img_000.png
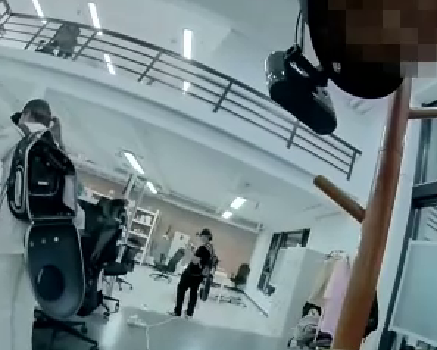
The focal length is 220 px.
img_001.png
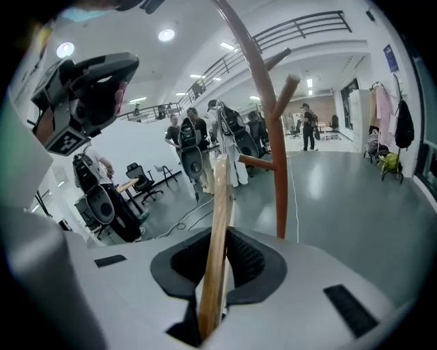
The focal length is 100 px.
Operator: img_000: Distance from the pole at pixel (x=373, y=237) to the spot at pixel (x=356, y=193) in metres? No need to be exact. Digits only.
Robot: 4.0
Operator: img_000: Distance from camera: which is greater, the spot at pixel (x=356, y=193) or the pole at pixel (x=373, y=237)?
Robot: spot at pixel (x=356, y=193)
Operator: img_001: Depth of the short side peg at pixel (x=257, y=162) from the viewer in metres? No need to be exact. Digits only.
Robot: 0.2
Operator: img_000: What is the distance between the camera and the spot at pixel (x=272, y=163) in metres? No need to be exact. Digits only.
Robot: 3.5
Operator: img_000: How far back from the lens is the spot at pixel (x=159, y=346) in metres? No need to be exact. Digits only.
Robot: 1.9
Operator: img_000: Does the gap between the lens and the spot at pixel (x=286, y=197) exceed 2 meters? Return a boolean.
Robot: True
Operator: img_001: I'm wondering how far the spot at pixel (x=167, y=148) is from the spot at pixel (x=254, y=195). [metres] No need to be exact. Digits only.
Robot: 4.0
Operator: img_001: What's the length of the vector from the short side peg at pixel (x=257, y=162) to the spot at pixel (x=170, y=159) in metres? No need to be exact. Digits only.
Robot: 4.5
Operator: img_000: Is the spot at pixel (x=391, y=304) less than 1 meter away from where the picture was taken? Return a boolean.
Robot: False
